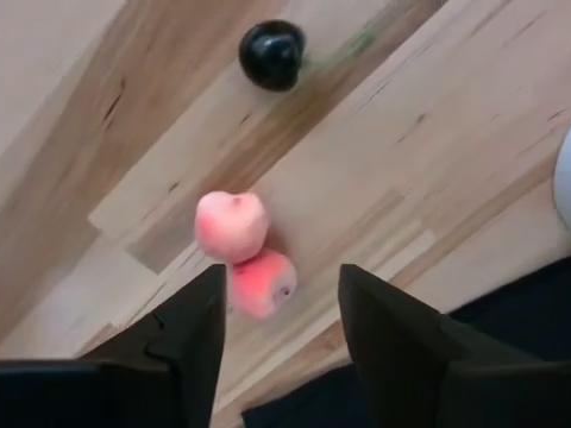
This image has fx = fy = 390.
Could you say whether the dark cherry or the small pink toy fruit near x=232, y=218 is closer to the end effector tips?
The small pink toy fruit
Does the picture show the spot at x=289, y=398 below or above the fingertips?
Below
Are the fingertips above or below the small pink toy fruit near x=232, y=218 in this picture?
Below
